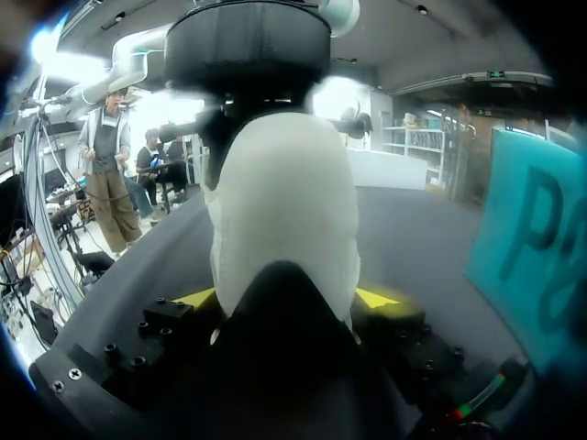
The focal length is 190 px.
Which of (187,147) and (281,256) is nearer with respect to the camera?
(281,256)

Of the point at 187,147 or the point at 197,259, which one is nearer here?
the point at 197,259

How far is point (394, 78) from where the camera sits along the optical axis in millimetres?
3228

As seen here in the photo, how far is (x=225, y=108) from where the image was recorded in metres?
0.102

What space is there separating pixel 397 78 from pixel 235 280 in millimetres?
5444

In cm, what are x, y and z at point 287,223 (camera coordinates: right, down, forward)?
(0.0, 0.0, 6.9)

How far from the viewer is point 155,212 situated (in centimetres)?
240.8

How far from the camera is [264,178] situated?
0.068 meters

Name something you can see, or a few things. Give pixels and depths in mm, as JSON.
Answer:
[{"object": "shoe", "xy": [284, 203], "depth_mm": 68}]

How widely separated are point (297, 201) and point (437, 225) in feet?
1.030

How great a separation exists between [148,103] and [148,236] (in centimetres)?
442.7

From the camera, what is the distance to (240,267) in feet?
0.239

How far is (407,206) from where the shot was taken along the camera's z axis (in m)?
0.347

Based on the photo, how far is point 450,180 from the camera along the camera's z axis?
2.448 metres

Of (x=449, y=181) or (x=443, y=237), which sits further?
(x=449, y=181)

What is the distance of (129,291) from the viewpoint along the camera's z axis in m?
0.127

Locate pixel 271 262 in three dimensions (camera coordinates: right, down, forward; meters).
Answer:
(-0.006, 0.015, 0.071)

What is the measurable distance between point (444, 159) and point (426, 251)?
11.694ft
